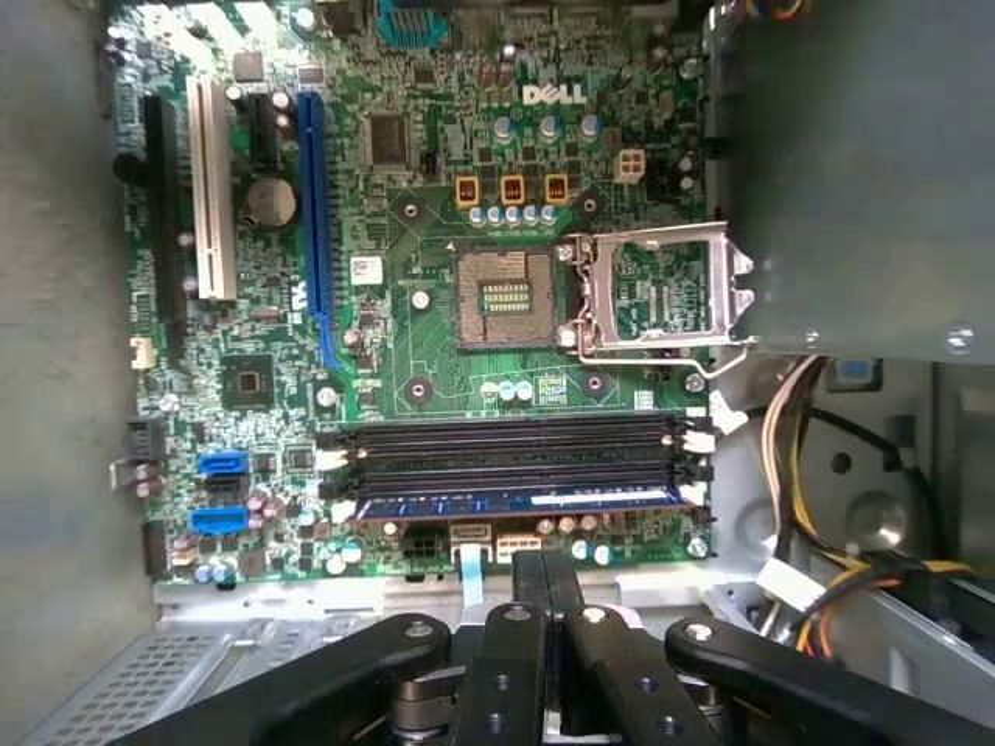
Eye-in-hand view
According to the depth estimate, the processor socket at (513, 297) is 25.9 centimeters from the camera.
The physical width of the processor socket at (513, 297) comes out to 4.1 centimeters.
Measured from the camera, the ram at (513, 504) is 24.5 centimeters away.
